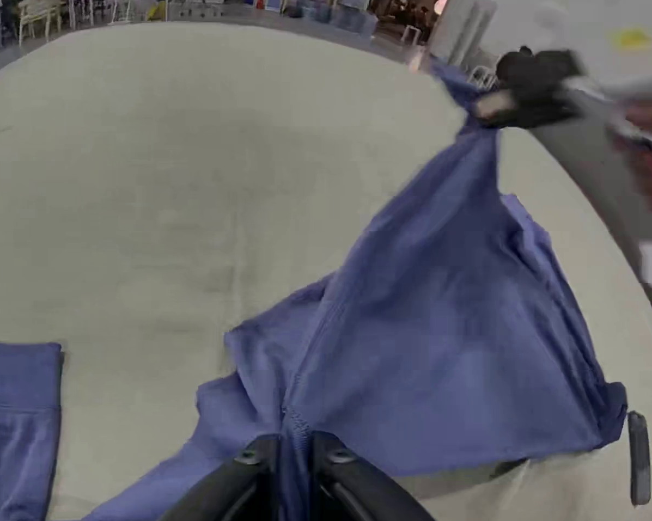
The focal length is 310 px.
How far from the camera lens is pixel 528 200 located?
1.918 ft

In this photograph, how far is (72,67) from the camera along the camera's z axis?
0.491 metres

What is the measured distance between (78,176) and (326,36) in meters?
4.971

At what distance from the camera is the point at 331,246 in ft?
1.018

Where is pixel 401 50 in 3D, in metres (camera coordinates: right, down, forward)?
(1.492, -3.947, 4.943)

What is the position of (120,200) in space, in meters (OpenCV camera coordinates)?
(-0.210, -0.070, 0.272)

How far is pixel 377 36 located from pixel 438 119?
6.546 meters

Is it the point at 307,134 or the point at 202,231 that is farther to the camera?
the point at 307,134

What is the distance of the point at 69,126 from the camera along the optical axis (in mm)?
333

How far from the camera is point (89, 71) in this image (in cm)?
47.9

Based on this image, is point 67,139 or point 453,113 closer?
point 67,139

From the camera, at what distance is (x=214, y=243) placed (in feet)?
0.897

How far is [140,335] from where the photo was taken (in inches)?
8.12

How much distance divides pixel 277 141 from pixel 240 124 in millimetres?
65

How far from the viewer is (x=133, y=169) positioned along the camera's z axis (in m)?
0.304

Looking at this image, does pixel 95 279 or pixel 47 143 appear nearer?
pixel 95 279

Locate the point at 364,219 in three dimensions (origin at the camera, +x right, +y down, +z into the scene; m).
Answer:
(0.044, -0.048, 0.352)

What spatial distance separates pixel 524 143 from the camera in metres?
0.947

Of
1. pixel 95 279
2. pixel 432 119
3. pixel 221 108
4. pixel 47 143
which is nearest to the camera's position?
pixel 95 279

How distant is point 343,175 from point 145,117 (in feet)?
0.988

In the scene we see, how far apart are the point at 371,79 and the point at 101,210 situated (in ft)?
2.505

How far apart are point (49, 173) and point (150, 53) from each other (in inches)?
20.84

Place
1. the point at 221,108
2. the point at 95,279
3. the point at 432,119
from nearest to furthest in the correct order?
the point at 95,279
the point at 221,108
the point at 432,119
